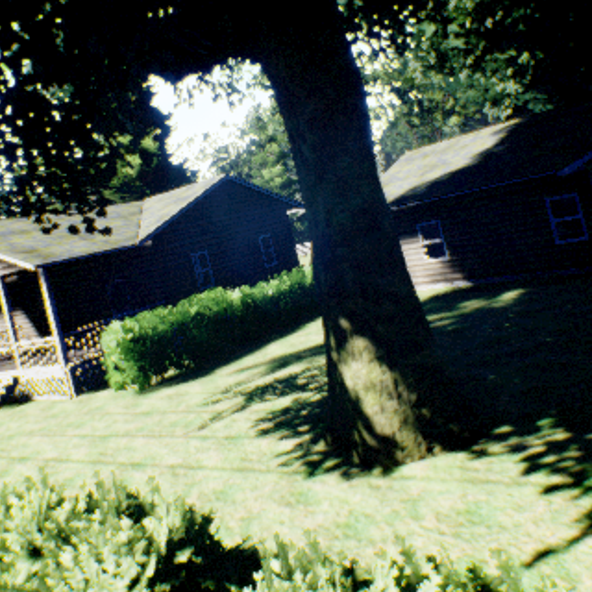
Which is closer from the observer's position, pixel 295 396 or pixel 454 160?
pixel 295 396

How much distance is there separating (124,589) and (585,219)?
18.3 metres

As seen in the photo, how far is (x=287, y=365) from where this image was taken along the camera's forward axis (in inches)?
677

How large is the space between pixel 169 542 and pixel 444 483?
4.07 metres

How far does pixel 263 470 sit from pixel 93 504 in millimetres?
3459

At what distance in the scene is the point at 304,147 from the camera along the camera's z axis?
30.2ft

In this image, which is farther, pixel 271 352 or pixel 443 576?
pixel 271 352

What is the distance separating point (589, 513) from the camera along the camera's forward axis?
23.5 ft

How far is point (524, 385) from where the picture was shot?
11437 mm

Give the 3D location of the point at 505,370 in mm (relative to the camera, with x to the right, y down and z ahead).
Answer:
(4214, 1418, 12469)

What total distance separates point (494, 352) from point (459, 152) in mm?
13194

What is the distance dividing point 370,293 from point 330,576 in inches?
183

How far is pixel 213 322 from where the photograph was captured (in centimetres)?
2013

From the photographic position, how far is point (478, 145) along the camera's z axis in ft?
79.8

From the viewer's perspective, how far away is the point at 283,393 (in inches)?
574

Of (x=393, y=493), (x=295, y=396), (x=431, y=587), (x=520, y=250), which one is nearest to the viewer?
(x=431, y=587)

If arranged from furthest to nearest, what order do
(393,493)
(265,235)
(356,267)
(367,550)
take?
(265,235) > (356,267) > (393,493) > (367,550)

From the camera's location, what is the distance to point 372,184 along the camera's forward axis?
9.24m

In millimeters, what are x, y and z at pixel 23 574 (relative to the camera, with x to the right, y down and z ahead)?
(-3039, 3035, 6836)

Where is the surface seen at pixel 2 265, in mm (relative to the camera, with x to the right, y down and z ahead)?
(-10145, -1131, 19964)

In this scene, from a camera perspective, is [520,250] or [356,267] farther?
[520,250]

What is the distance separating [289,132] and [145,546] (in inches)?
251

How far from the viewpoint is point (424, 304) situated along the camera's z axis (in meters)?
21.3
